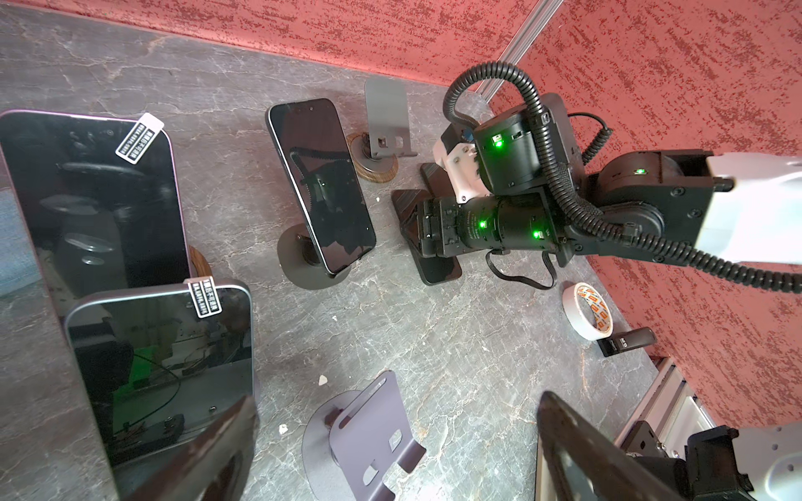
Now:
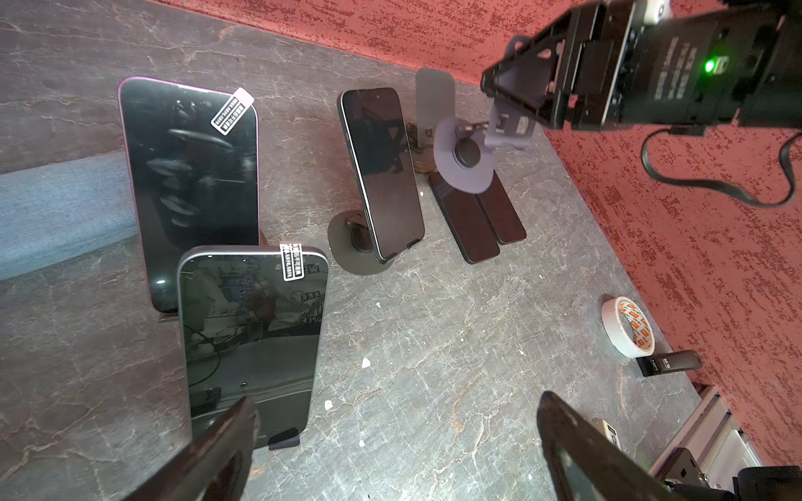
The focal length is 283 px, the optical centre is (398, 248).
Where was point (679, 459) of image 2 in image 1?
[638, 432]
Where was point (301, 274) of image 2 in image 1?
[218, 309]
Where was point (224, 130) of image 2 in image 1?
[133, 159]
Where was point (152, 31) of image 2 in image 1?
[68, 47]
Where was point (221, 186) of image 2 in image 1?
[137, 217]
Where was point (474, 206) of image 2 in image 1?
hidden
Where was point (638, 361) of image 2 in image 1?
[599, 343]
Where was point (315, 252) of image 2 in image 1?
[231, 285]
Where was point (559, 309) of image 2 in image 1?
[521, 301]
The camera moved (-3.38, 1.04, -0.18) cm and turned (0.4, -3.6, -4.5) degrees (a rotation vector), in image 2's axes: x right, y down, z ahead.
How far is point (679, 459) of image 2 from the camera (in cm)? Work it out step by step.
Same point in image 1: (638, 432)
Lens distortion: small, but non-square pixels can throw off triangulation
Depth by eye ≈ 40.0 cm
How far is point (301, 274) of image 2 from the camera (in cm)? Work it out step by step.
Same point in image 1: (218, 309)
Lens distortion: small
Without the rotation = (218, 309) rotated by (-0.4, 3.6, 4.5) degrees = (238, 296)
Shift in x = 238 - 301 = -63 px
Pixels from centre = 238 - 398 = -160 px
Depth = (focal length × move right - pixels from centre × move ahead) / shift = (283 × (-3.38) - (-160) × (-0.18)) / (-63) = (-956.54 - 28.8) / (-63) = -985.34 / (-63) = 15.6 cm
